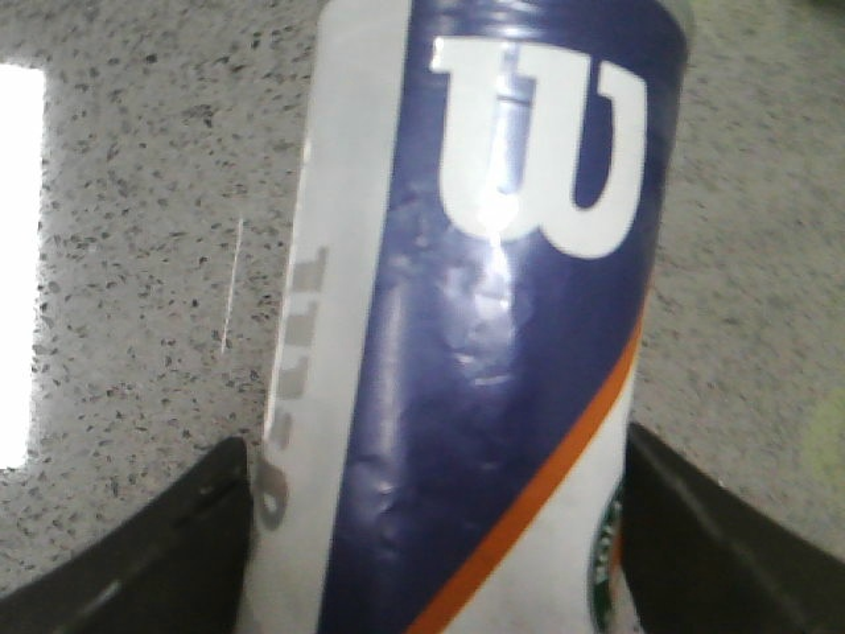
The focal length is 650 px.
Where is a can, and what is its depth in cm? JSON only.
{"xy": [491, 138], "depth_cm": 8.1}
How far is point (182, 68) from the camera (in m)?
0.208
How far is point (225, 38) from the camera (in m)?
0.214
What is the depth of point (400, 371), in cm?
8.2
